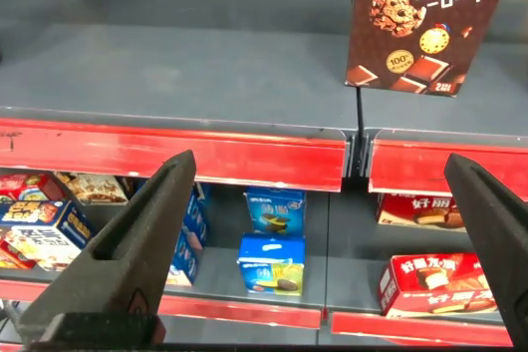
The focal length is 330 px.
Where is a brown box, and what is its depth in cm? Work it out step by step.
Pixel: (418, 31)
Opposite edges: (350, 34), (478, 45)
Size in the image = √((478 - 350)² + (45 - 34)²) = 128 px
True size ≈ 8.8 cm
Depth = focal length × true size / size in the image = 330 × 8.8 / 128 = 22.7 cm
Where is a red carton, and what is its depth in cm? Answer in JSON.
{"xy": [432, 285], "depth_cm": 46.1}
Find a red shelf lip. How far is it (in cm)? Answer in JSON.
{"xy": [244, 159], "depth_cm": 24.6}
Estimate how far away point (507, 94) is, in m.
0.257
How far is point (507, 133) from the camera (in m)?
0.228
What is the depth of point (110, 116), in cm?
25.0
